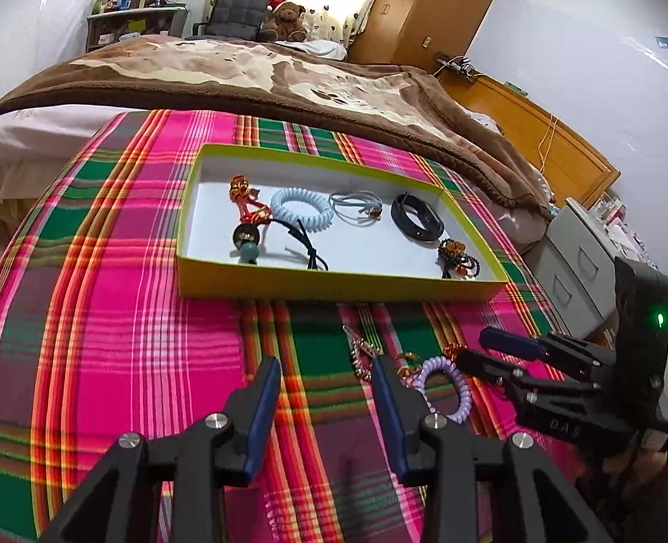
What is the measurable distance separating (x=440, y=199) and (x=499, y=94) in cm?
164.9

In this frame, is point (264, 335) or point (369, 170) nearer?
point (264, 335)

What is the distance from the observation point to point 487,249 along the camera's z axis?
11.05 inches

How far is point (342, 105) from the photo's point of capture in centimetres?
82.9

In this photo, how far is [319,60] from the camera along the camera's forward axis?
1440 mm

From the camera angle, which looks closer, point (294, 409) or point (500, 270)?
point (294, 409)

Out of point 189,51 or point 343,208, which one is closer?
point 343,208

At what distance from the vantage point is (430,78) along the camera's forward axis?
1.560 meters

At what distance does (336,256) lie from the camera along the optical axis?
0.234 meters

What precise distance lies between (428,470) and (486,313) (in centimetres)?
23.6

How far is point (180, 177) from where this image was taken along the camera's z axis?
24.2 centimetres

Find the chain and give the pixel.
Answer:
(363, 353)

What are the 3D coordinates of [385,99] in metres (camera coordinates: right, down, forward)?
(0.237, -0.777, 1.178)

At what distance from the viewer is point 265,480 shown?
0.374 ft

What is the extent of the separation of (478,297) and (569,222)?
846mm

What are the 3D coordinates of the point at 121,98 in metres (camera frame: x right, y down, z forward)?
(-0.385, -0.327, 0.377)

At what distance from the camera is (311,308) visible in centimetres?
19.6

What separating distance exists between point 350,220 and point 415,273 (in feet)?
0.254
